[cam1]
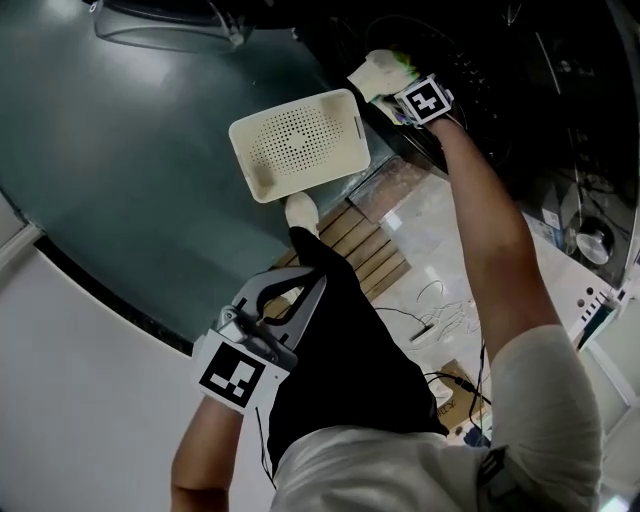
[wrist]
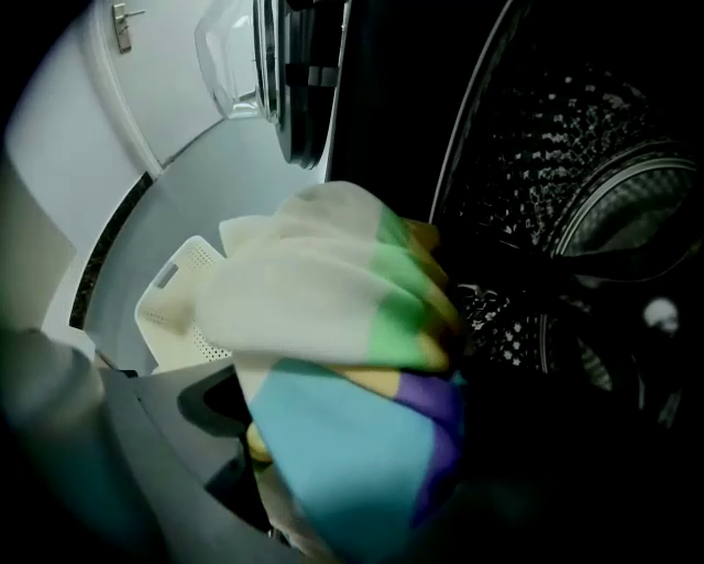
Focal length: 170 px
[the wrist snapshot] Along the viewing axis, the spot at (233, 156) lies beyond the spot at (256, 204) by 4.3 inches.
